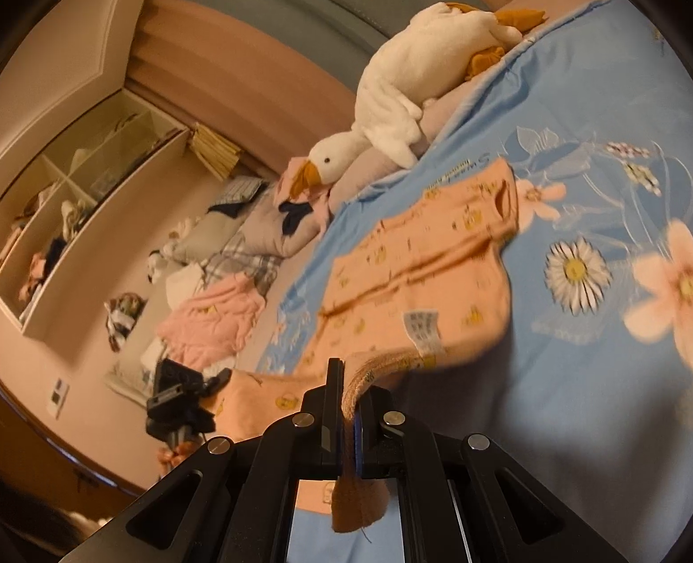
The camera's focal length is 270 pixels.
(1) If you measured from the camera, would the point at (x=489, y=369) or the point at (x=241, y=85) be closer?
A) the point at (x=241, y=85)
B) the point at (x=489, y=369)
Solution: B
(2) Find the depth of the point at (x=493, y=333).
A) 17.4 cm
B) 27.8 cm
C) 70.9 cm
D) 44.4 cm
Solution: A
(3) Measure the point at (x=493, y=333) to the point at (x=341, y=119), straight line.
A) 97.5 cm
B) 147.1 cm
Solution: B
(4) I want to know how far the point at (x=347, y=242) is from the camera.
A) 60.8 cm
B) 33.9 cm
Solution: A
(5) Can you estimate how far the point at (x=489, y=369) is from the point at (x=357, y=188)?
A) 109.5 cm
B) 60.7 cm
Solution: B
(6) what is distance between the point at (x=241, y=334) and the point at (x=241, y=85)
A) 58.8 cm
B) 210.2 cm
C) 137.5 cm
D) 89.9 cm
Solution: C
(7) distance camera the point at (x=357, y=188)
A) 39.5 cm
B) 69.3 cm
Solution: B
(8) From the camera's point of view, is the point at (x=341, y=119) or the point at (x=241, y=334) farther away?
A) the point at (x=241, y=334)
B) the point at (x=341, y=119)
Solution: B
